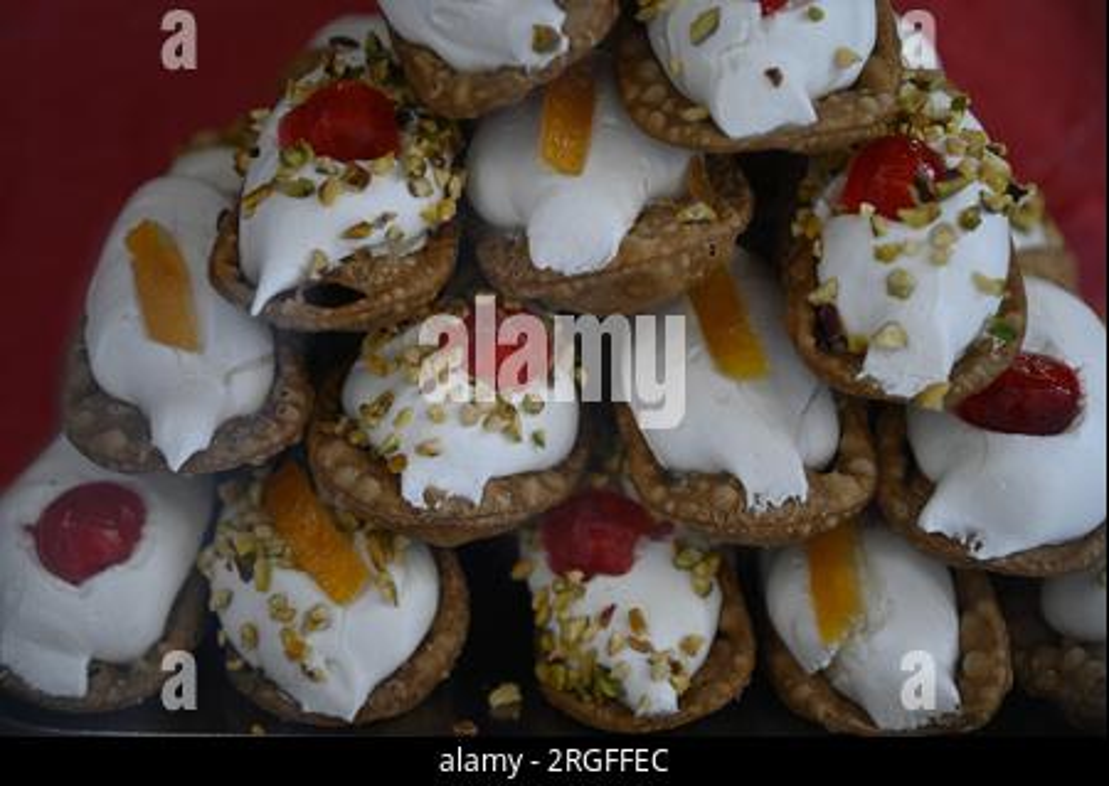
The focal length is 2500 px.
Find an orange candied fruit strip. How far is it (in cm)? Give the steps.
Location: (314, 535)
Edges: (274, 474), (353, 599)
Apparent size = √((353 - 274)² + (599 - 474)²) = 148 px
Actual size ≈ 3.3 cm
Distance from the camera = focal length · actual size / apparent size = 2500 · 3.3 / 148 = 55.7 cm
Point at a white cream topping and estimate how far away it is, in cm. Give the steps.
Location: (166, 368)
Edges: (151, 183), (195, 452)
Apparent size = √((195 - 151)² + (452 - 183)²) = 273 px
Actual size ≈ 5.9 cm
Distance from the camera = focal length · actual size / apparent size = 2500 · 5.9 / 273 = 54.0 cm
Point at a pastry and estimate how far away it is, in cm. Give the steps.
Location: (910, 259)
Edges: (890, 400), (935, 75)
Apparent size = √((935 - 890)² + (400 - 75)²) = 328 px
Actual size ≈ 6.9 cm
Distance from the camera = focal length · actual size / apparent size = 2500 · 6.9 / 328 = 52.6 cm
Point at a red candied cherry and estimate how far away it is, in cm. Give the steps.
Location: (1028, 400)
Edges: (959, 415), (1080, 385)
Apparent size = √((1080 - 959)² + (415 - 385)²) = 125 px
Actual size ≈ 2.7 cm
Distance from the camera = focal length · actual size / apparent size = 2500 · 2.7 / 125 = 54.0 cm
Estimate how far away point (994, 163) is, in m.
0.539
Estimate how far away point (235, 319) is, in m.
0.544
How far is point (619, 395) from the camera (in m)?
0.553
